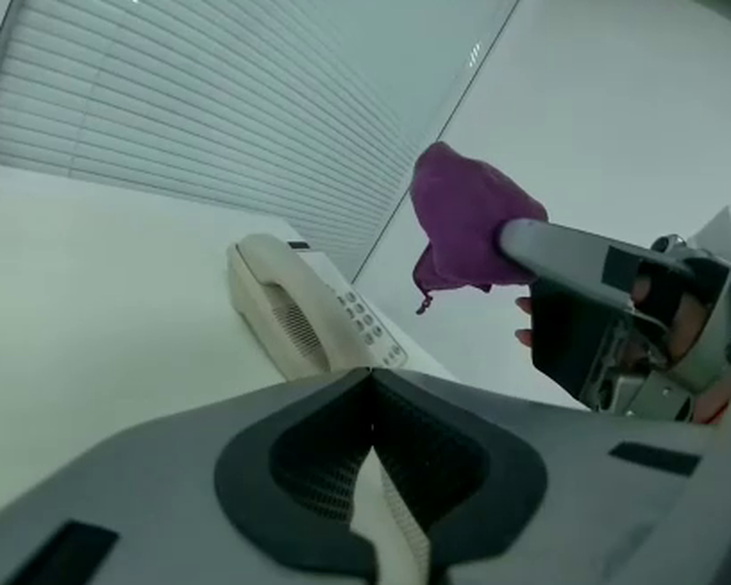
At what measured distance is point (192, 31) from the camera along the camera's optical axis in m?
0.251

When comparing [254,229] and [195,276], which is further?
[254,229]

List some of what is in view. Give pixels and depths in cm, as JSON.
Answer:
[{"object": "telephone", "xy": [301, 310], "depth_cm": 25.8}]

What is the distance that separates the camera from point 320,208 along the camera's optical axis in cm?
73.5

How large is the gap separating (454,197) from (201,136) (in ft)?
1.587

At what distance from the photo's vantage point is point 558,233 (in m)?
0.118

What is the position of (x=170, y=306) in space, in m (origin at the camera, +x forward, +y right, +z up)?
(0.269, -0.215, -0.024)

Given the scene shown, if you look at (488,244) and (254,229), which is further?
(254,229)

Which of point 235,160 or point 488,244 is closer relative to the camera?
point 488,244

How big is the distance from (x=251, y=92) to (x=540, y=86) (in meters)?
0.974

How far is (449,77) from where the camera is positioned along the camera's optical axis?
68.9 centimetres

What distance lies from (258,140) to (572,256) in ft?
1.852

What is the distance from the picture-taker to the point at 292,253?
287 millimetres

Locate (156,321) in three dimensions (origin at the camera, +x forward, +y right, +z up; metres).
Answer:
(0.245, -0.214, -0.038)

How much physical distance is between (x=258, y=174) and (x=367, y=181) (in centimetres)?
36.9

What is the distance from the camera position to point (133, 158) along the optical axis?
336 millimetres

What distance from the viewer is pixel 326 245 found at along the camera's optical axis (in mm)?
866

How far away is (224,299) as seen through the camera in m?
0.327
